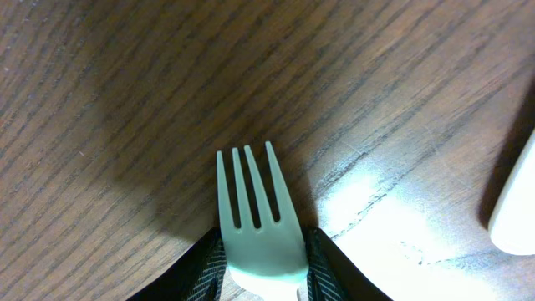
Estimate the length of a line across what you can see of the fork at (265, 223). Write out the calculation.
Actual span ≈ 2.5 cm
Endpoints: (221, 232), (297, 217)
Span in pixels = √((297 - 221)² + (232 - 217)²) = 77 px
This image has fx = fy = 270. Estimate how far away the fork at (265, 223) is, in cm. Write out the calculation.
Distance from the camera = focal length × actual span / span in pixels = 270 × 2.5 / 77 = 8.8 cm
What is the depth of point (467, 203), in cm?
9.0
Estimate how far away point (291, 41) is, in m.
0.073
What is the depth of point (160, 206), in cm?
9.2
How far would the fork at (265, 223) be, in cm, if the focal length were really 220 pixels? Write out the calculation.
Distance from the camera = focal length × actual span / span in pixels = 220 × 2.5 / 77 = 7.1 cm
